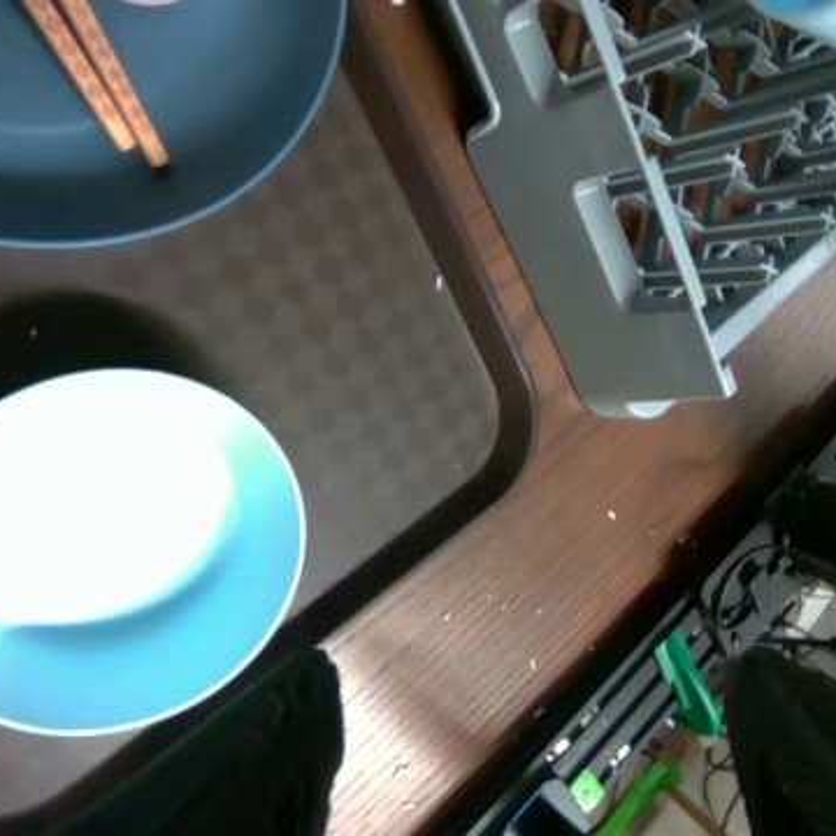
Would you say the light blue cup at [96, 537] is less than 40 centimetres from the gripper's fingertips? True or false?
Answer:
true
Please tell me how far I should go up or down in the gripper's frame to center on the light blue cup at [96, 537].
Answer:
8.9 centimetres down
